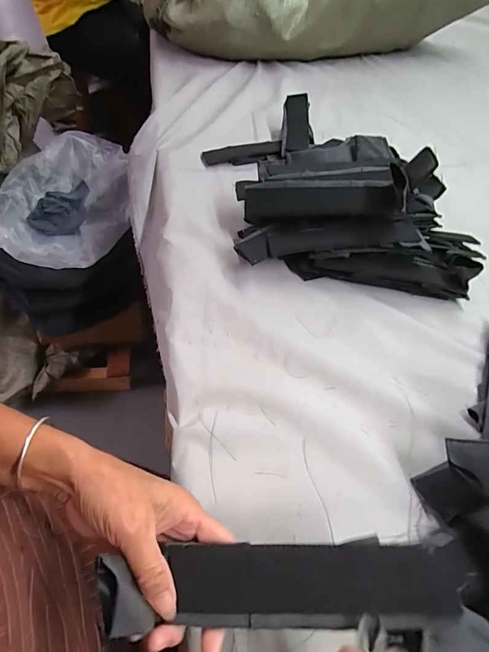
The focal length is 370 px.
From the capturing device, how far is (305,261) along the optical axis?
1.628ft

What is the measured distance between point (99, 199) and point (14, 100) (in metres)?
0.365

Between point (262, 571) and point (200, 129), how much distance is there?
0.720m

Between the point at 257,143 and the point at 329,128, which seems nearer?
the point at 257,143

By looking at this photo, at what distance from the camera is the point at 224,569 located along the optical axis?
0.256 m

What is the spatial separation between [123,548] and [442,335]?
429 mm

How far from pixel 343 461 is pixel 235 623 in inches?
7.28

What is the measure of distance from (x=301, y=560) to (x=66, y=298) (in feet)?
2.353

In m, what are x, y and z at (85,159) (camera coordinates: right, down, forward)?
(-0.421, -0.438, 0.892)

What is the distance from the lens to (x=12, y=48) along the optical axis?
2.562ft

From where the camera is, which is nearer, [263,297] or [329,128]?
[263,297]

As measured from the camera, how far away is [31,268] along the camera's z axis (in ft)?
2.525

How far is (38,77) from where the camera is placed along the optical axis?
0.888 m

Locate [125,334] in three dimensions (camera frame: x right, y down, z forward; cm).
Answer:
(-36.2, 2.1, 104.6)

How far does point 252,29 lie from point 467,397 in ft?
2.859

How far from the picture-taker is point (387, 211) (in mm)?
490

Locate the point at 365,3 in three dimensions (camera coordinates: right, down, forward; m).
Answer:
(0.258, -0.724, 0.846)

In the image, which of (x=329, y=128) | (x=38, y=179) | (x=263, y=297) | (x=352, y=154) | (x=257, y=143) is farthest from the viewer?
(x=38, y=179)

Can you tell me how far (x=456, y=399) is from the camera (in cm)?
44.6

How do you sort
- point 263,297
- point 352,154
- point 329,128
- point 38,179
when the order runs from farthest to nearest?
point 38,179 > point 329,128 > point 352,154 > point 263,297

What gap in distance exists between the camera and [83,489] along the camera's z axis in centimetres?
24.4

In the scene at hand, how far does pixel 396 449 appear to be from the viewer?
0.408 m

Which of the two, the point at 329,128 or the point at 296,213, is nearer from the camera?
the point at 296,213
